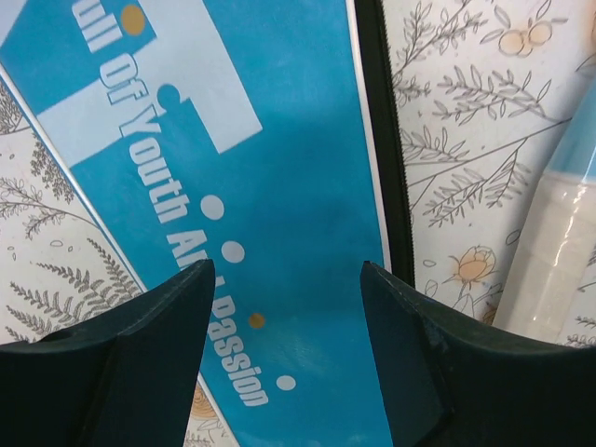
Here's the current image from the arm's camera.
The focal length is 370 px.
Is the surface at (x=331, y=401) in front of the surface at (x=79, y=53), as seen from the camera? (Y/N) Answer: N.
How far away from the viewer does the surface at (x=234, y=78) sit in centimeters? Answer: 15.2 centimeters.
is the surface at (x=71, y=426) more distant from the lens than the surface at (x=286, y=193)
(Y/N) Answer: N.
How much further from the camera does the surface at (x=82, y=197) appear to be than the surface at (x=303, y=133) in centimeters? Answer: 3.0 centimeters.
